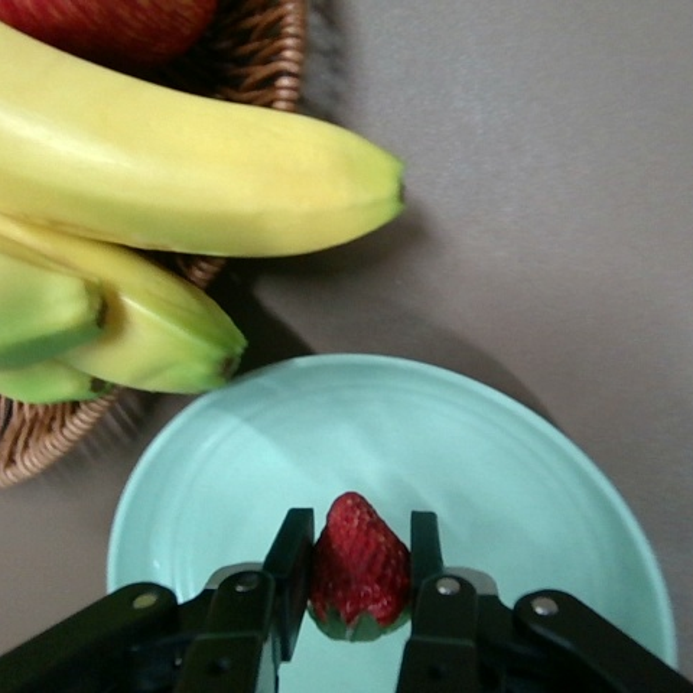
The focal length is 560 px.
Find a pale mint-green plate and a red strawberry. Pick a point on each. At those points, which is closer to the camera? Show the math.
Pale mint-green plate: pixel (507, 478), depth ≈ 19.6 cm
Red strawberry: pixel (358, 568), depth ≈ 13.6 cm
Depths: 13.6 < 19.6
Answer: red strawberry
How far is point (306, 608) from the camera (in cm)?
15.0
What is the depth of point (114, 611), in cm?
10.6
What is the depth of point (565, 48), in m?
0.175
